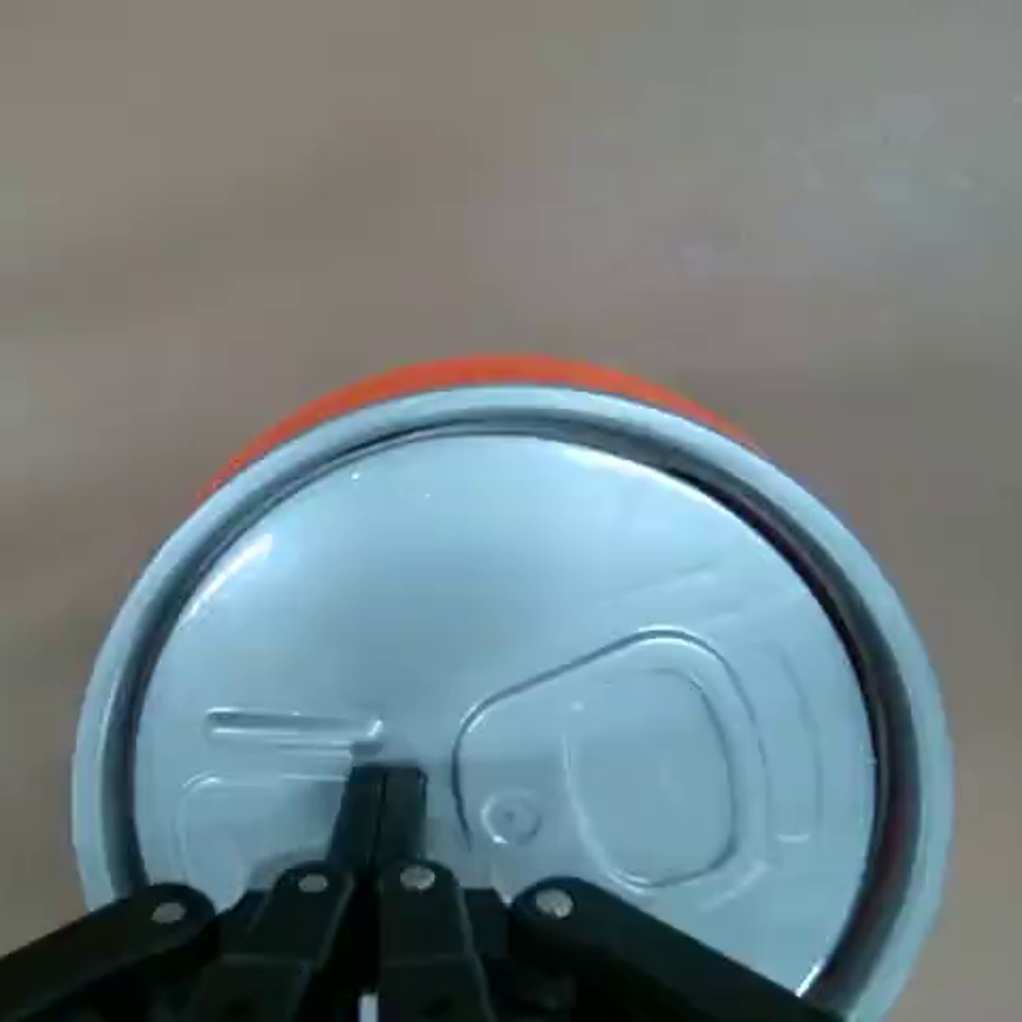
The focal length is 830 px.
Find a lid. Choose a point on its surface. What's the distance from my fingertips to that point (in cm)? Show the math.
Where the fingertips would meet: pixel (392, 803), depth ≈ 15.6 cm
Lid: pixel (522, 612), depth ≈ 15.1 cm
Ahead = object depth − fingertip depth = 15.1 − 15.6 = -0.5 cm
Right of the fingertips ≈ 2.4 cm
Down from the fingertips ≈ -3.7 cm
Total distance = √(ahead² + right² + down²) = √((-0.5)² + 2.4² + (-3.7)²) = 4.4 cm
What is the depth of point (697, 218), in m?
0.337
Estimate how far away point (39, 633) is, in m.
0.367
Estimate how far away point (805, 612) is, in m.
0.152
